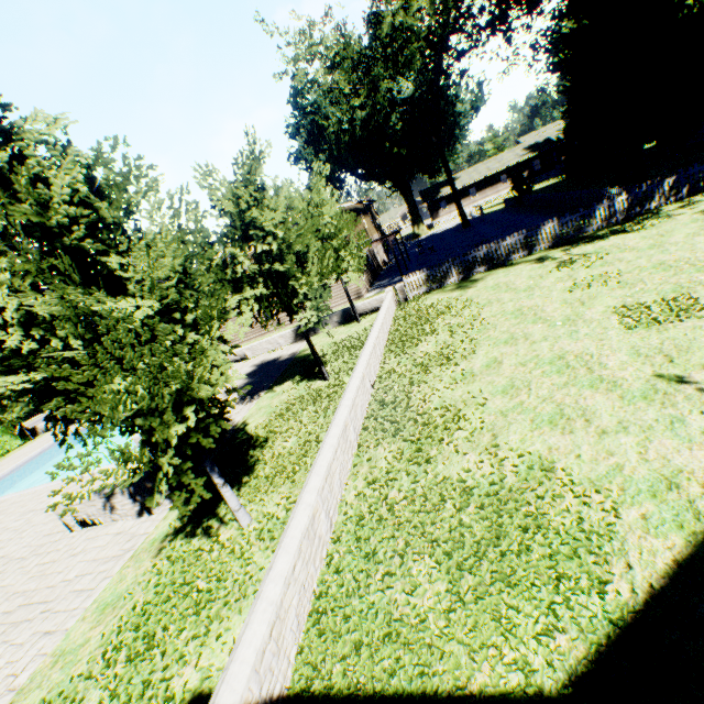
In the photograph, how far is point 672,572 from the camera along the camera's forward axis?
360 centimetres

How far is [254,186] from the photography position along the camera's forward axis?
10273mm

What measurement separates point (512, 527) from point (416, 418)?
11.6ft

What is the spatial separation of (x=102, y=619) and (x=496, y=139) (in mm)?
88611

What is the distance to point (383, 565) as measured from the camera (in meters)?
4.97

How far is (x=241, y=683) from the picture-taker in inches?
139

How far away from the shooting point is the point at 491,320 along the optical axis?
464 inches

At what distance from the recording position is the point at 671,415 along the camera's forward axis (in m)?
5.36

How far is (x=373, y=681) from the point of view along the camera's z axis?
3740 millimetres

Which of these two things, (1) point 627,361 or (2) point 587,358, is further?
(2) point 587,358

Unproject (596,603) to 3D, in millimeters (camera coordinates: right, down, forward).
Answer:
(2516, 2584, 3619)

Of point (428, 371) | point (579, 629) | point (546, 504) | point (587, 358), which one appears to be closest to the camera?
point (579, 629)

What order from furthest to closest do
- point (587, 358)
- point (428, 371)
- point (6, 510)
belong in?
point (6, 510) > point (428, 371) > point (587, 358)

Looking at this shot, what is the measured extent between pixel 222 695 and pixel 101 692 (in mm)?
3161

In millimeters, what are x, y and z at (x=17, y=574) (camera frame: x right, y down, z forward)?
(-8735, 5809, 9180)

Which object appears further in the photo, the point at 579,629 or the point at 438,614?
the point at 438,614

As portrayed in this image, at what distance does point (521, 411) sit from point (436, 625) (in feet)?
13.7

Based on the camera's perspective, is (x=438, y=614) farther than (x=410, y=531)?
No

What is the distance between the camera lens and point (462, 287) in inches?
677

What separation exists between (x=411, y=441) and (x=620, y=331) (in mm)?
5421

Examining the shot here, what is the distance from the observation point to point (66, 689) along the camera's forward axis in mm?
5316

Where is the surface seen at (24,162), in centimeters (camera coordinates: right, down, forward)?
(-438, -254, 471)

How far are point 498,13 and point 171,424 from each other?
30.2 m
